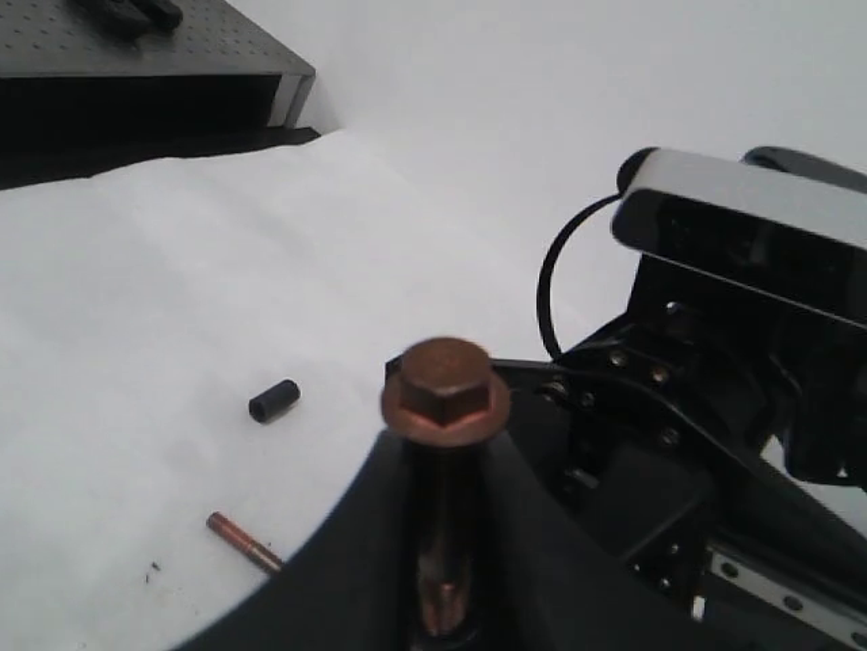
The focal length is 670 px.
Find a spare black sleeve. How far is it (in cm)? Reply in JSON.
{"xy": [274, 399], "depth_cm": 44.4}
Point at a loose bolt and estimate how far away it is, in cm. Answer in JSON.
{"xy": [245, 539], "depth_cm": 36.4}
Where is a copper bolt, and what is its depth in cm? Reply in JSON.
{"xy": [446, 393], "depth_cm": 8.8}
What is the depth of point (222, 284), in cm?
53.0
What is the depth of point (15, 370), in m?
0.38
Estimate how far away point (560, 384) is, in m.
0.20
